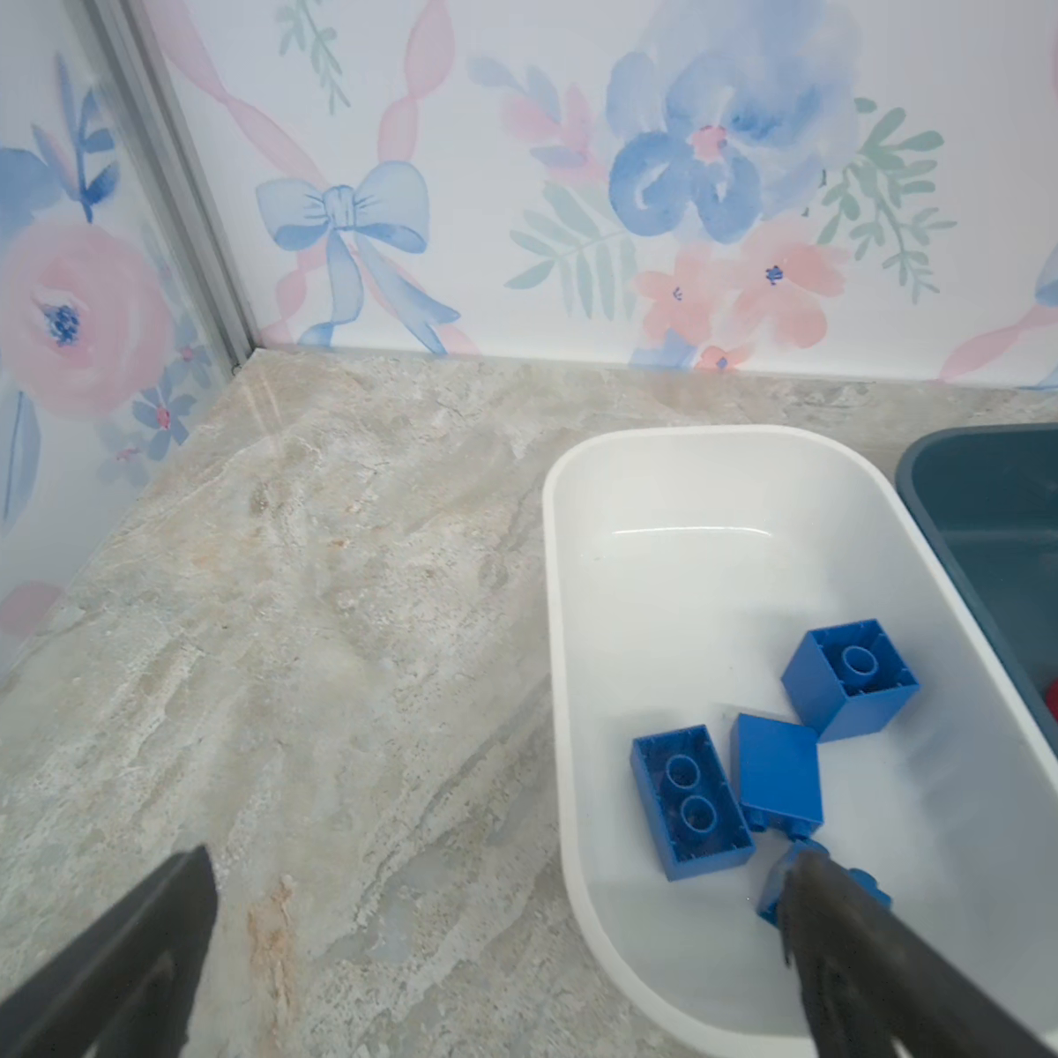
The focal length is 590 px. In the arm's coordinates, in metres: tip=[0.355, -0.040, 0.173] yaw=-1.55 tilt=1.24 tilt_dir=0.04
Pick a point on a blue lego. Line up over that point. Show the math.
Blue lego: at (700, 831)
Going straight down, the gripper lands at: (517, 1041)
Offset right in the image: about 0.072 m
Offset up in the image: about 0.056 m
Image right, in the arm's axes = (cos(yaw), sin(yaw)) = (cos(-1.55), sin(-1.55)) = (0.021, -1.000)
Image up, in the arm's axes = (-sin(yaw), cos(yaw)) = (1.000, 0.021)
Move = offset right * image right + offset up * image up = 0.072 * (0.021, -1.000) + 0.056 * (1.000, 0.021) = (0.058, -0.071) m
New position = tip + move = (0.355, -0.040) + (0.058, -0.071) = (0.413, -0.111) m
Distance to move = sqrt(0.058^2 + (-0.071)^2) = 0.092 m
Lined up to begin with (within 0.02 m)? 0.092 >= 0.02, so no
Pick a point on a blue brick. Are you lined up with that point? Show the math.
Blue brick: at (777, 773)
Going straight down, the gripper lands at: (517, 1041)
Offset right in the image: about 0.111 m
Offset up in the image: about 0.079 m
Image right, in the arm's axes = (cos(yaw), sin(yaw)) = (cos(-1.55), sin(-1.55)) = (0.021, -1.000)
Image up, in the arm's axes = (-sin(yaw), cos(yaw)) = (1.000, 0.021)
Move = offset right * image right + offset up * image up = 0.111 * (0.021, -1.000) + 0.079 * (1.000, 0.021) = (0.081, -0.109) m
New position = tip + move = (0.355, -0.040) + (0.081, -0.109) = (0.436, -0.149) m
Distance to move = sqrt(0.081^2 + (-0.109)^2) = 0.136 m
Lined up (within 0.02 m)? 0.136 >= 0.02, so no
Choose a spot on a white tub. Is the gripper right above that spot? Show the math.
White tub: at (724, 538)
Going straight down, the gripper lands at: (517, 1041)
Offset right in the image: about 0.125 m
Offset up in the image: about 0.211 m
Image right, in the arm's axes = (cos(yaw), sin(yaw)) = (cos(-1.55), sin(-1.55)) = (0.021, -1.000)
Image up, in the arm's axes = (-sin(yaw), cos(yaw)) = (1.000, 0.021)
Move = offset right * image right + offset up * image up = 0.125 * (0.021, -1.000) + 0.211 * (1.000, 0.021) = (0.214, -0.121) m
New position = tip + move = (0.355, -0.040) + (0.214, -0.121) = (0.569, -0.161) m
Distance to move = sqrt(0.214^2 + (-0.121)^2) = 0.246 m
Lined up (within 0.02 m)? 0.246 >= 0.02, so no
